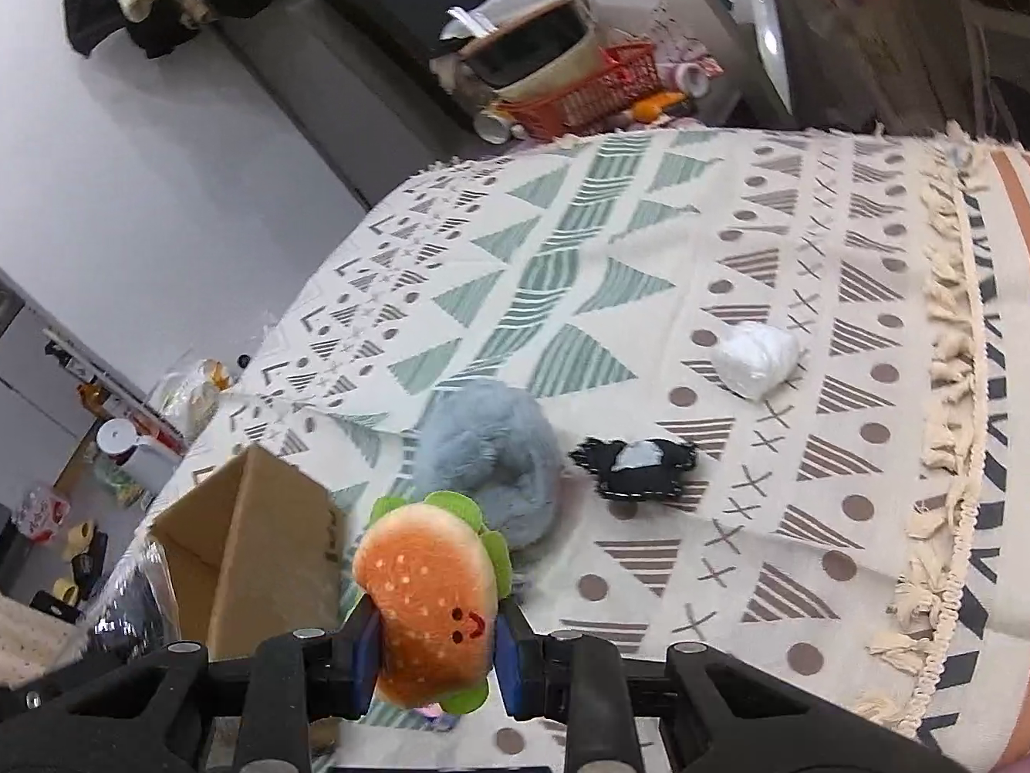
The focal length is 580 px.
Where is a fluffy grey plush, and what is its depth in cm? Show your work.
Position in the image: (492, 455)
Edges: (420, 420), (560, 491)
Size in the image = sqrt((560 - 420)**2 + (491 - 420)**2) = 157 px
Real size ~ 8.2 cm
Depth = focal length * real size / size in the image = 580 * 8.2 / 157 = 30.3 cm
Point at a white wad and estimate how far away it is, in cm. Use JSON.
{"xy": [754, 358], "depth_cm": 27.4}
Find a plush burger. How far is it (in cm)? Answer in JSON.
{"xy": [430, 594], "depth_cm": 12.5}
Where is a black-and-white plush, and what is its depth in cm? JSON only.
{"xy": [635, 462], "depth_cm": 28.2}
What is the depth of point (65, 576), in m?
1.82
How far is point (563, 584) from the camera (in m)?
0.30
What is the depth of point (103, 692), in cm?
7.1
